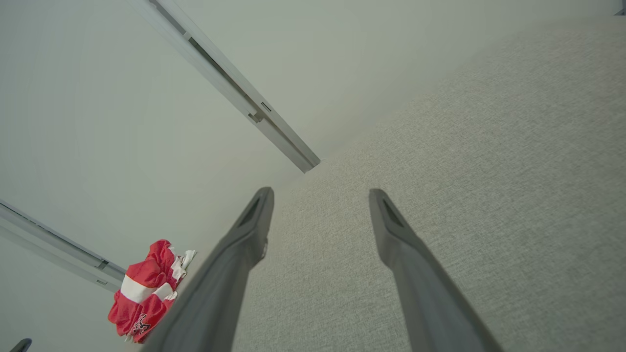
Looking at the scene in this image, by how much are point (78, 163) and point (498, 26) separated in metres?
1.332

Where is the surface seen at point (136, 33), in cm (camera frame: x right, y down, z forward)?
(-46.2, -37.0, 61.3)

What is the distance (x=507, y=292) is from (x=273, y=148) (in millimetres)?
704

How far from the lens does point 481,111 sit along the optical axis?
271 mm

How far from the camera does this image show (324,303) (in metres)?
0.236

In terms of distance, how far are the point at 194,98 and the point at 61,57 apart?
36.7 centimetres

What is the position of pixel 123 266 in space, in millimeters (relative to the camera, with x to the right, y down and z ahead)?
(-854, 419, 1061)

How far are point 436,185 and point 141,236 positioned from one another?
1133 mm

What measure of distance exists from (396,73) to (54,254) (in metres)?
1.400

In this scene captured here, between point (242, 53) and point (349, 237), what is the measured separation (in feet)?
1.942

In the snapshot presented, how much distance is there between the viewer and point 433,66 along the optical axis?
0.661 metres

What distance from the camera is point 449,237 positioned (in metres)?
0.198

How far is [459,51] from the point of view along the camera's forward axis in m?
0.642

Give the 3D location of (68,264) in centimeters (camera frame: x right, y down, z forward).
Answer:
(-97.5, 36.1, 91.2)

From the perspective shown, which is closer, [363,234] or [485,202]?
[485,202]

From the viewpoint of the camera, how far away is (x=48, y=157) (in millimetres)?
768

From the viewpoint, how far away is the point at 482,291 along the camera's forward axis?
160 millimetres

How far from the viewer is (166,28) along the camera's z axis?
61.2 centimetres

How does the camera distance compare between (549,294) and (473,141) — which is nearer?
(549,294)

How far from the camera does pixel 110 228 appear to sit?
94.1cm

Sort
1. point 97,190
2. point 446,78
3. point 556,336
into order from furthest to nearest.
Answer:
1. point 97,190
2. point 446,78
3. point 556,336

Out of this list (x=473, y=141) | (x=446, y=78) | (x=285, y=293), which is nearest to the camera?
(x=473, y=141)

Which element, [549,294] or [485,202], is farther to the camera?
[485,202]
